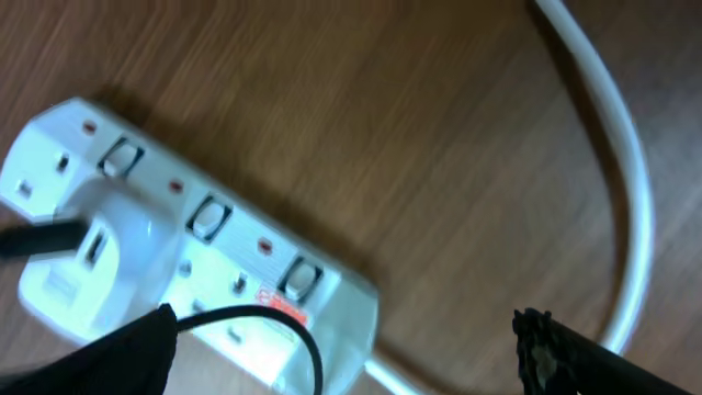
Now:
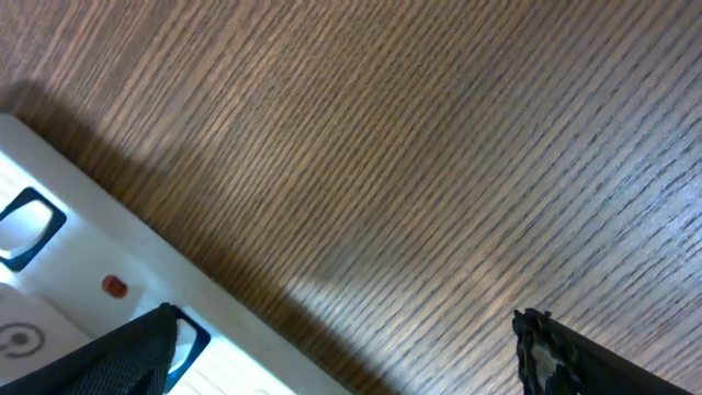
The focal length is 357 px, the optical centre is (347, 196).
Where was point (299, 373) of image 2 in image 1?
[287, 232]
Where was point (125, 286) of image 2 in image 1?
[181, 186]
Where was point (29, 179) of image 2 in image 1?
[124, 130]
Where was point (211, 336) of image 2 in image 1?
[233, 209]
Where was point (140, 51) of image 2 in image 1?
[180, 59]
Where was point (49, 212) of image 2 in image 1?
[135, 149]
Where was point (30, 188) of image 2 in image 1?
[123, 138]
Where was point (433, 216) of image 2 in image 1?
[356, 132]
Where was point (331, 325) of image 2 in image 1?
[305, 208]
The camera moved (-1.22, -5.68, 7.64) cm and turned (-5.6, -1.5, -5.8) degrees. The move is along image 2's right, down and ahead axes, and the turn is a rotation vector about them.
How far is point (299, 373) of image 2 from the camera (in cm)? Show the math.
Match in image 1: (287, 232)
Lens distortion: small
Without the rotation = (287, 232) rotated by (5.6, 1.5, 5.8) degrees = (295, 191)
Disparity in y = 191 - 373 = -182 px
Pixels from centre = 191 - 196 = -5 px
Depth = (focal length * move down - pixels from centre * move ahead) / disparity = (357 * (-5.68) - (-5) * 7.64) / (-182) = (-2027.76 - (-38.2)) / (-182) = -1989.56 / (-182) = 10.9 cm
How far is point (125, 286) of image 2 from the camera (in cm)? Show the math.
Match in image 1: (181, 186)
Lens distortion: small
Without the rotation = (181, 186) rotated by (5.6, 1.5, 5.8) degrees = (194, 135)
Disparity in y = 135 - 286 = -151 px
Pixels from centre = 135 - 196 = -61 px
Depth = (focal length * move down - pixels from centre * move ahead) / disparity = (357 * (-5.68) - (-61) * 7.64) / (-151) = (-2027.76 - (-466.04)) / (-151) = -1561.72 / (-151) = 10.3 cm
